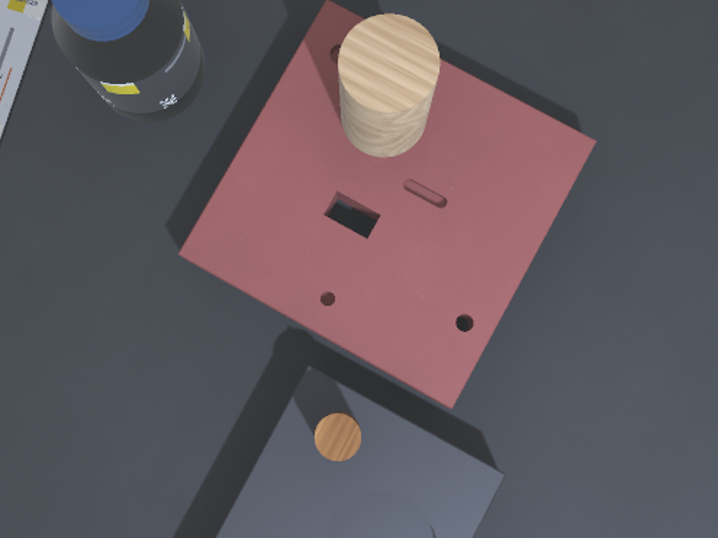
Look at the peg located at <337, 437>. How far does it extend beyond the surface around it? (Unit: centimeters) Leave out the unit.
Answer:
2
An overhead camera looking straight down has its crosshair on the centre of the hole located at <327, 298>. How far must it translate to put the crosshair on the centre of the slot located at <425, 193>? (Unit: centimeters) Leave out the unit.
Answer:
5
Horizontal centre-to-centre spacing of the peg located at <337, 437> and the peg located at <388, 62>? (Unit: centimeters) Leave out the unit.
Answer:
12
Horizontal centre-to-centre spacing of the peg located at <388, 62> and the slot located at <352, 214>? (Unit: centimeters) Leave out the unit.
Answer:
4
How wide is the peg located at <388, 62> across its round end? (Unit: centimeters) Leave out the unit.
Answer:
3
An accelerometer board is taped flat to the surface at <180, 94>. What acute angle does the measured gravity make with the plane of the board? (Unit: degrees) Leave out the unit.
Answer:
0
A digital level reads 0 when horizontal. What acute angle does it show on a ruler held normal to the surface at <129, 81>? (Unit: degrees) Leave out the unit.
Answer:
1
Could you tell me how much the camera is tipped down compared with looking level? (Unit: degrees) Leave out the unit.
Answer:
84
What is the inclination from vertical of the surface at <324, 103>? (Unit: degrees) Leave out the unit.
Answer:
90
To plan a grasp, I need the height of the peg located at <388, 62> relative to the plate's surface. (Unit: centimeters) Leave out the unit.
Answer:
7
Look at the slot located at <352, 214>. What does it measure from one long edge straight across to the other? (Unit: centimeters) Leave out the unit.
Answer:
1
